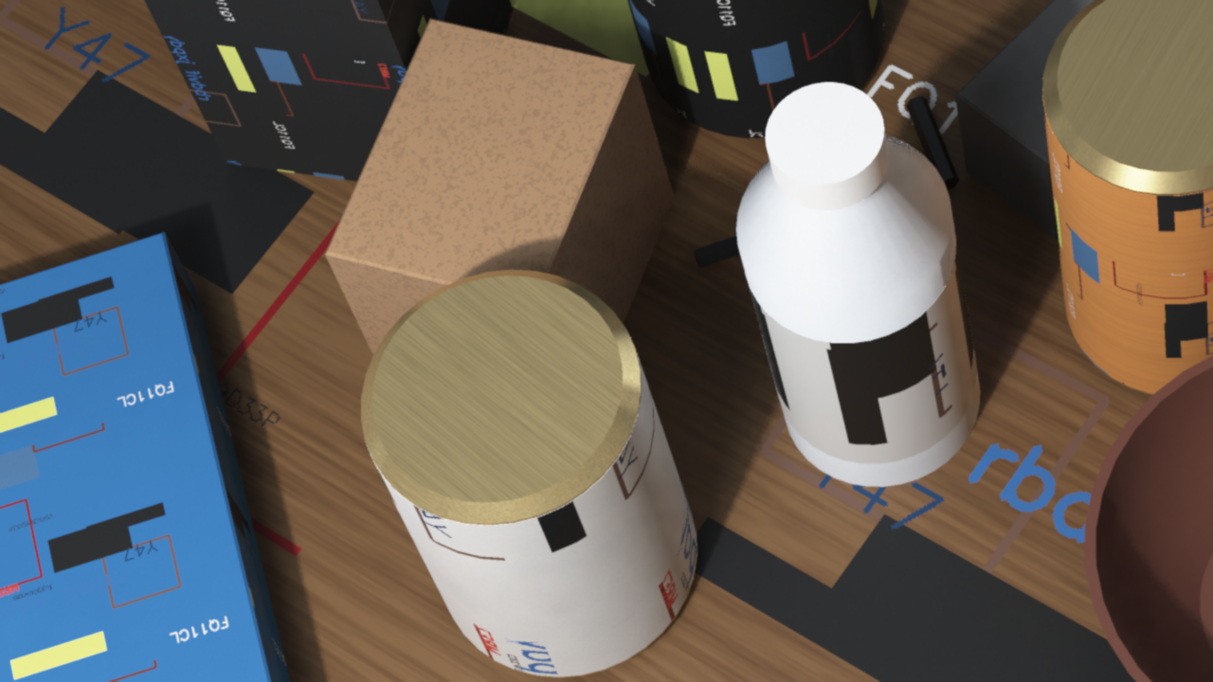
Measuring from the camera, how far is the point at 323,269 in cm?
106.0

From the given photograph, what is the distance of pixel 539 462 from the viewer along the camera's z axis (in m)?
0.891

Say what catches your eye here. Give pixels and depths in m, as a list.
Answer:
- bottle [859,292]: 0.902 m
- box [502,176]: 0.975 m

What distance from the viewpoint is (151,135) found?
3.588ft

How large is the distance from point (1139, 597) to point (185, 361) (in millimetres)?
281

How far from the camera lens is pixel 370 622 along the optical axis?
1001 millimetres

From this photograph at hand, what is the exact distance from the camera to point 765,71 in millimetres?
1019

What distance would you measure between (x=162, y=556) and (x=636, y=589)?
0.137 metres

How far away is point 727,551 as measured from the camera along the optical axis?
99.3 centimetres

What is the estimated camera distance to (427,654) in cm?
99.3

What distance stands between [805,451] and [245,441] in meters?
0.168

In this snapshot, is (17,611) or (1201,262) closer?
(1201,262)

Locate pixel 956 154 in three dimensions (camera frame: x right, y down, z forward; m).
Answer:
(0.104, -0.055, 1.042)

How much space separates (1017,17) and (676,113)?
10.7 centimetres

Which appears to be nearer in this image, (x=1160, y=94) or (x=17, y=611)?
(x=1160, y=94)

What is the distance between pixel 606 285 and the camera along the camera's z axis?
100.9cm

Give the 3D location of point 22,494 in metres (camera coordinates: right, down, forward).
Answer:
(-0.167, 0.044, 0.998)

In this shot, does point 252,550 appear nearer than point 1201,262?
No
